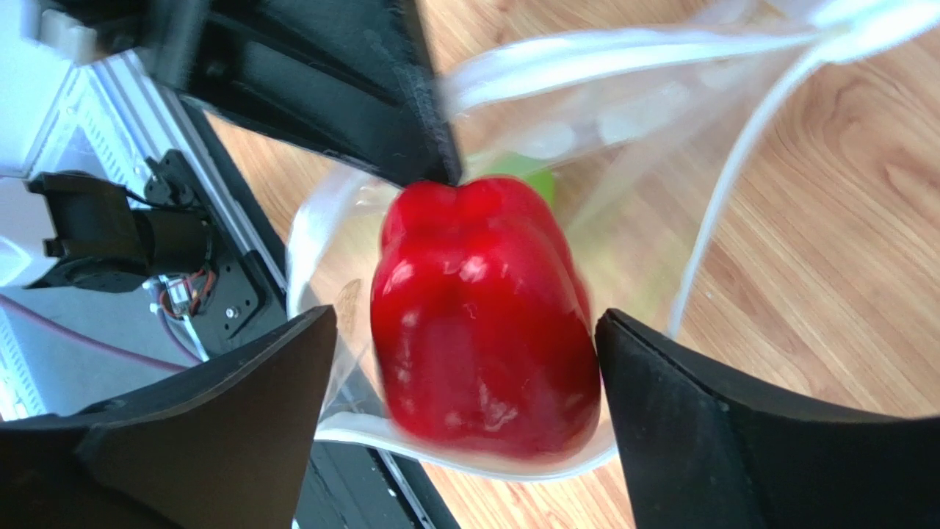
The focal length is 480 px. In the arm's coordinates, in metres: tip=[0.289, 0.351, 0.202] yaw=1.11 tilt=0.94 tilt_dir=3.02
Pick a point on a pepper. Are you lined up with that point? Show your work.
Pepper: pixel (479, 320)
Going straight down, the gripper lands at: (462, 317)
Gap right in the picture: about 0.017 m
Gap up in the picture: about 0.003 m
Picture right, in the arm's axes = (cos(yaw), sin(yaw)) = (cos(1.11), sin(1.11)) = (0.445, 0.896)
Picture up, in the arm's axes = (-sin(yaw), cos(yaw)) = (-0.896, 0.445)
Move = gap right * picture right + gap up * picture up = 0.017 * (0.445, 0.896) + 0.003 * (-0.896, 0.445) = (0.005, 0.017) m
Goal = tip + move = (0.289, 0.351) + (0.005, 0.017) = (0.294, 0.368) m
Length of the move = sqrt(0.005^2 + 0.017^2) = 0.018 m
Lined up (within 0.02 m)? 0.018 < 0.02, so yes
